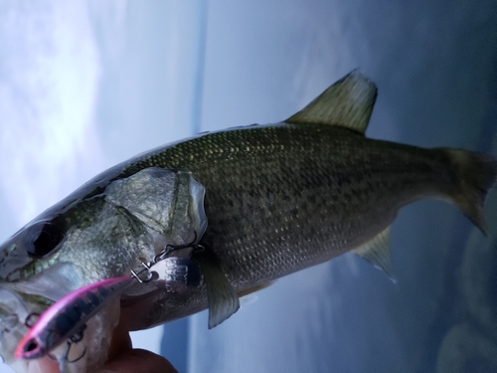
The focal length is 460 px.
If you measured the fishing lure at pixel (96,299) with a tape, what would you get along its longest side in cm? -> 6.3 cm
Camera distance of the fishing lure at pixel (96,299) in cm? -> 14.9 cm
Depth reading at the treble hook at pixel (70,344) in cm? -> 15.1 cm
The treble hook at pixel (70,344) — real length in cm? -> 1.5 cm
